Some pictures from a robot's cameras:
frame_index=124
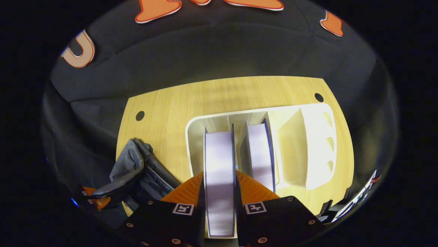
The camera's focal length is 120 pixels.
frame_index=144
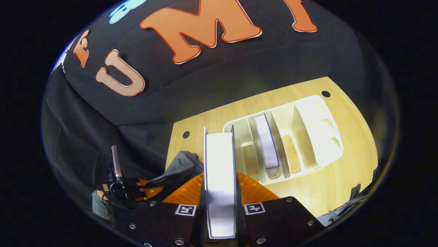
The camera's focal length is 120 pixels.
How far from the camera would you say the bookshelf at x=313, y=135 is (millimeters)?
267 millimetres.
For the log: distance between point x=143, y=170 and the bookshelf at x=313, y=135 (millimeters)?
1150 millimetres.
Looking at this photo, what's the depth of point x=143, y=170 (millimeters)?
809 millimetres.
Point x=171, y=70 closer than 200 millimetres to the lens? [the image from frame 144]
No.
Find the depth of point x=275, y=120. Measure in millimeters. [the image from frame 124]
279 millimetres.
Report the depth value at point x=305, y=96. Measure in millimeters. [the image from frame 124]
411 millimetres.
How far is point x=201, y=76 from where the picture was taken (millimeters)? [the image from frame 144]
506 millimetres.
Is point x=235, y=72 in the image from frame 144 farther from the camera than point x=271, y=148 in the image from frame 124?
Yes.
